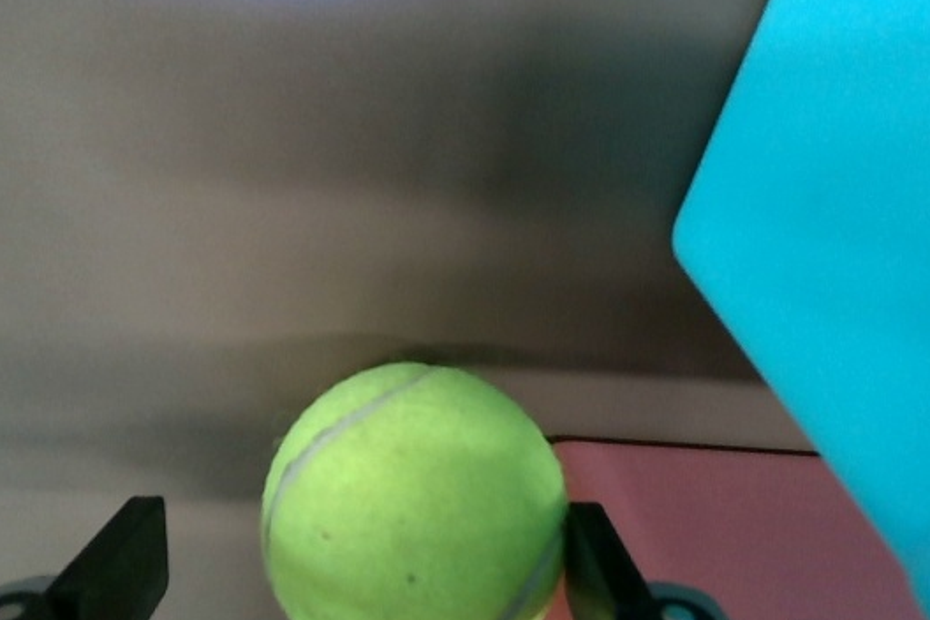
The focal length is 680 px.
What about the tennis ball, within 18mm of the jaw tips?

No

